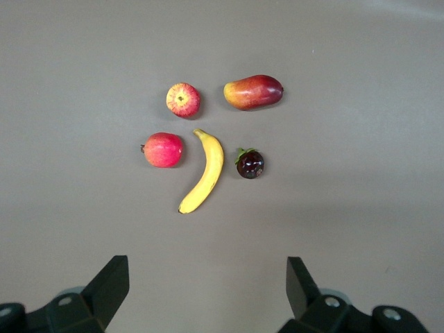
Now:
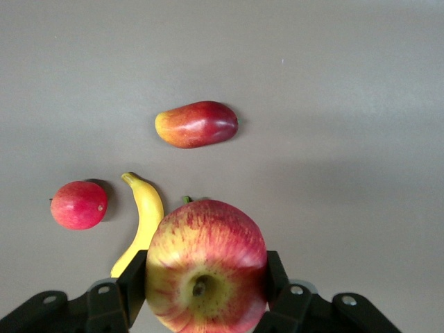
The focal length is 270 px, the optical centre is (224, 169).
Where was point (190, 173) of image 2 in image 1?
[244, 131]
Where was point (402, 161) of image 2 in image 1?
[399, 124]
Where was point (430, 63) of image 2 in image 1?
[416, 54]
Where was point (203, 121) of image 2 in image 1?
[261, 87]
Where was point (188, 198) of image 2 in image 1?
[241, 149]
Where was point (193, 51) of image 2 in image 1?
[251, 43]
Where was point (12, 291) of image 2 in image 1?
[95, 225]
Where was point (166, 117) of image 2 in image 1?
[234, 84]
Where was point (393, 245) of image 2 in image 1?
[394, 189]
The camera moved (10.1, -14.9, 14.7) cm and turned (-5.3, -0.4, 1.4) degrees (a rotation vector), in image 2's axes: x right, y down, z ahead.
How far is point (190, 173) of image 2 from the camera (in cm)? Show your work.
In image 1: (244, 131)
Lens distortion: small
Without the rotation = (244, 131) rotated by (5.3, 0.4, -1.4) degrees = (245, 105)
Disparity in y = 105 - 173 = -68 px
Pixels from centre = 105 - 169 = -64 px
Depth = (focal length · move down - pixels from centre · move ahead) / disparity = (270 · (-14.9) - (-64) · 14.7) / (-68) = (-4023 - (-940.8)) / (-68) = -3082.2 / (-68) = 45.3 cm
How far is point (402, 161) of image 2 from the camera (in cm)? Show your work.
In image 1: (399, 124)
Lens distortion: small
Without the rotation = (399, 124) rotated by (5.3, 0.4, -1.4) degrees = (404, 93)
Disparity in y = 93 - 161 = -68 px
Pixels from centre = 93 - 169 = -76 px
Depth = (focal length · move down - pixels from centre · move ahead) / disparity = (270 · (-14.9) - (-76) · 14.7) / (-68) = (-4023 - (-1117.2)) / (-68) = -2905.8 / (-68) = 42.7 cm
